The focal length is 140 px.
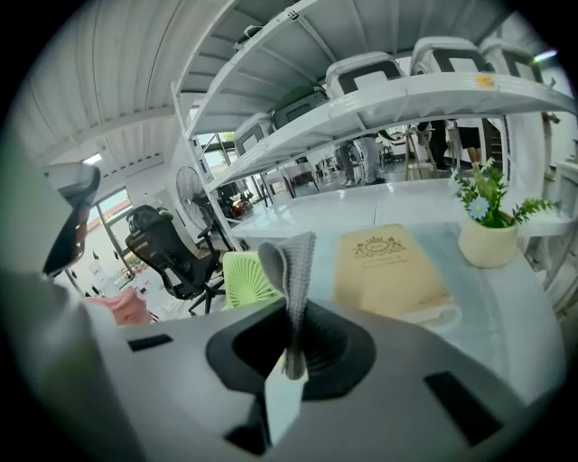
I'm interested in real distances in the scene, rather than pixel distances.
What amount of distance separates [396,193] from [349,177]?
244.3 cm

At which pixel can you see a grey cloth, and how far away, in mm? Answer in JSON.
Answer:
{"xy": [293, 262], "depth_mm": 94}

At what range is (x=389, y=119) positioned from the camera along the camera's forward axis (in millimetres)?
550

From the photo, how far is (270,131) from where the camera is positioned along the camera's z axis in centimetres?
62.4

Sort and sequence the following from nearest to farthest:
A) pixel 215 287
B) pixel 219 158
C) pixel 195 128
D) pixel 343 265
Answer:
pixel 343 265 < pixel 195 128 < pixel 215 287 < pixel 219 158

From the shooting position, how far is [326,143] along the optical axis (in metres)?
0.848

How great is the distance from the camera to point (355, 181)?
106.80 inches

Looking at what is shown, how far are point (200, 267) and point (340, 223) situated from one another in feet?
3.722

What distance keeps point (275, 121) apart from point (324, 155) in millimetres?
4137

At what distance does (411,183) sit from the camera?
0.637m

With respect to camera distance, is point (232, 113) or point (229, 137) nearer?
point (232, 113)

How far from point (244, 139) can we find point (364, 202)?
76.0cm

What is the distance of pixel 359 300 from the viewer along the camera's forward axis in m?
0.161

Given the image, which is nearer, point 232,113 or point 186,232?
point 232,113

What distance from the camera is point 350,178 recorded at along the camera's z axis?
2.709 m

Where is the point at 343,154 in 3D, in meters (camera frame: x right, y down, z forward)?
(1.016, -1.547, 2.525)

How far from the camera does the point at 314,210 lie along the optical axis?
0.746 metres

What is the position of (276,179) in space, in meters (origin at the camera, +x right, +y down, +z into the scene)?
(-0.297, -0.835, 2.173)
